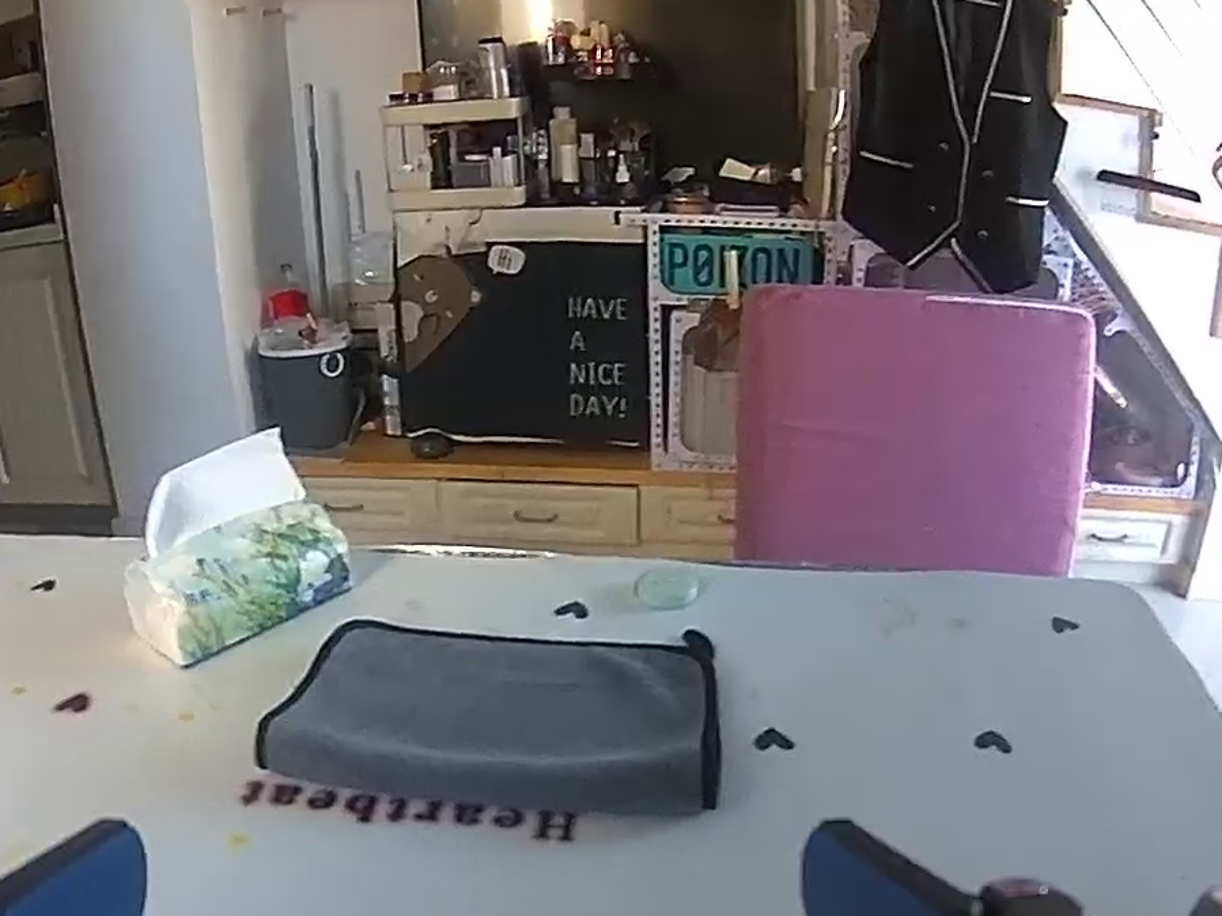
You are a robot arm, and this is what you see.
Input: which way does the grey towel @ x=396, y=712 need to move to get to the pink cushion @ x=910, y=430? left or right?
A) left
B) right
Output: B)
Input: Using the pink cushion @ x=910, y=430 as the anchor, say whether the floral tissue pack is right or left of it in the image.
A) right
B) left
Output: B)
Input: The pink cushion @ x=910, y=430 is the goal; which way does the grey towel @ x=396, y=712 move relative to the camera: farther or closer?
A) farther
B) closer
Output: A)
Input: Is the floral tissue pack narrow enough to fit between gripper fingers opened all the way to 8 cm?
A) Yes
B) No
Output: B)
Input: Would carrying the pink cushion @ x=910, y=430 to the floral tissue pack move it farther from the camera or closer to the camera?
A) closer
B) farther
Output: A)
